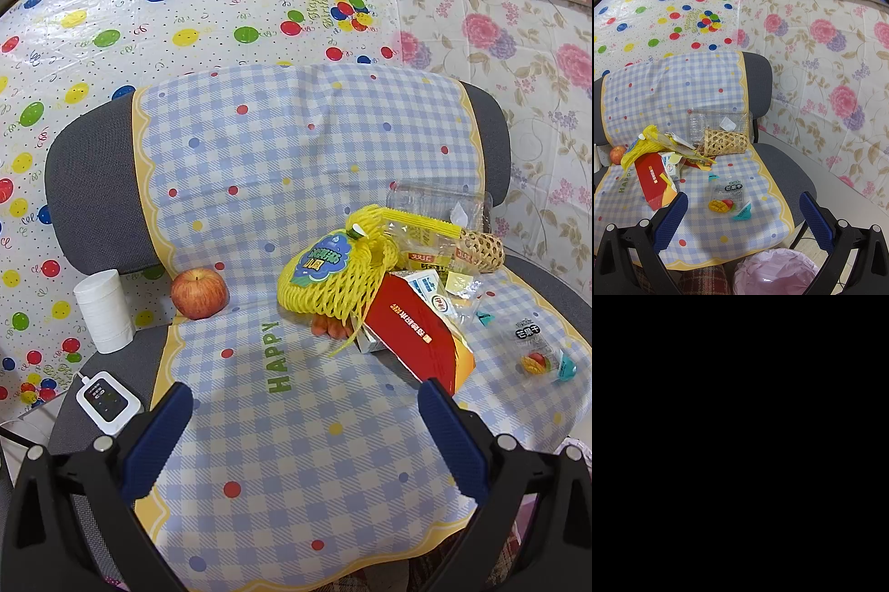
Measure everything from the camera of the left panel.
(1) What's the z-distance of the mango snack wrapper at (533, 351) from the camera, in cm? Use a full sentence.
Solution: From where the picture was taken, the mango snack wrapper at (533, 351) is about 25.6 cm away.
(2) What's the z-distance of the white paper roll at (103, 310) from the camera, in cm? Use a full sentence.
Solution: From where the picture was taken, the white paper roll at (103, 310) is about 31.5 cm away.
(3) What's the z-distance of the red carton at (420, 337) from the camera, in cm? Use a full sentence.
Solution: From where the picture was taken, the red carton at (420, 337) is about 24.4 cm away.
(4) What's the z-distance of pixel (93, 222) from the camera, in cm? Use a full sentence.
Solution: From where the picture was taken, pixel (93, 222) is about 31.7 cm away.
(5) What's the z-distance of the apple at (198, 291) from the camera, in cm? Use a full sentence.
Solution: From where the picture was taken, the apple at (198, 291) is about 36.7 cm away.
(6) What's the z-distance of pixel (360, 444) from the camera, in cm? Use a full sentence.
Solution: From where the picture was taken, pixel (360, 444) is about 20.6 cm away.
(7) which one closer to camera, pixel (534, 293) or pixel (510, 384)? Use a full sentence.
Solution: Out of pixel (534, 293) and pixel (510, 384), closest to the camera is pixel (510, 384).
